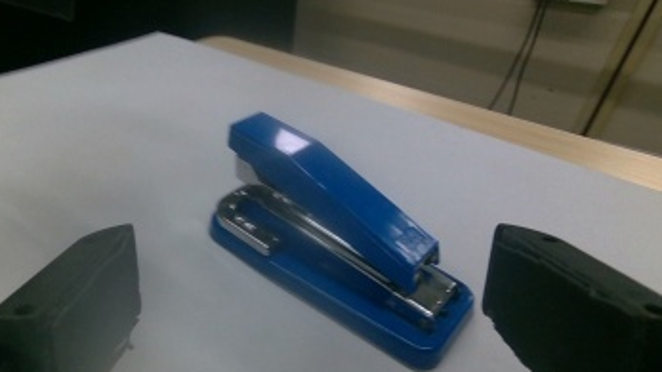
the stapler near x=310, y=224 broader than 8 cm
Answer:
no
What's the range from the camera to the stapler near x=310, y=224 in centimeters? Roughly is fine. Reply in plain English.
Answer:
Close to 19 cm.
